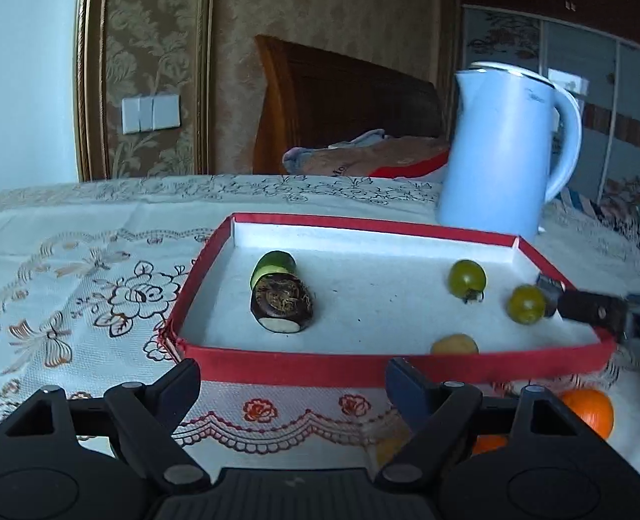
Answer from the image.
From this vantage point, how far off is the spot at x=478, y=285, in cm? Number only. 29.5
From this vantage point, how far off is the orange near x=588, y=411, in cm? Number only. 15.2
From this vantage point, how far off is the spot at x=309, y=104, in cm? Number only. 127.4
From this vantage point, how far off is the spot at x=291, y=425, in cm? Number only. 18.4
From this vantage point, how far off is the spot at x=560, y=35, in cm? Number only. 245.3
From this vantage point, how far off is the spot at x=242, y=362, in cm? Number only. 19.0
